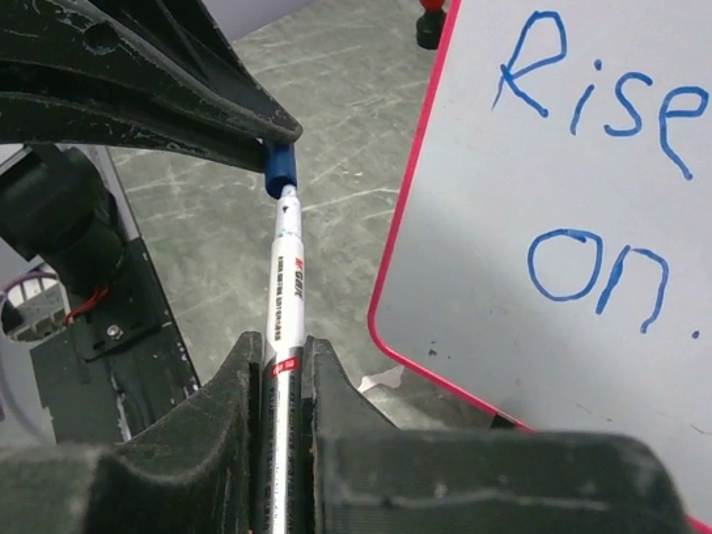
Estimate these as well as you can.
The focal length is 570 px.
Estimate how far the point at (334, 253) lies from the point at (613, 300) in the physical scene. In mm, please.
Roughly 242 mm in a straight line.
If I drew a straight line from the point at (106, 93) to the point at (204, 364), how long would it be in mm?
My estimate is 318 mm.
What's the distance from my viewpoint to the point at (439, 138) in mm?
Estimated at 341 mm.
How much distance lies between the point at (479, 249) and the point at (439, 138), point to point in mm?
That's roughly 70 mm.
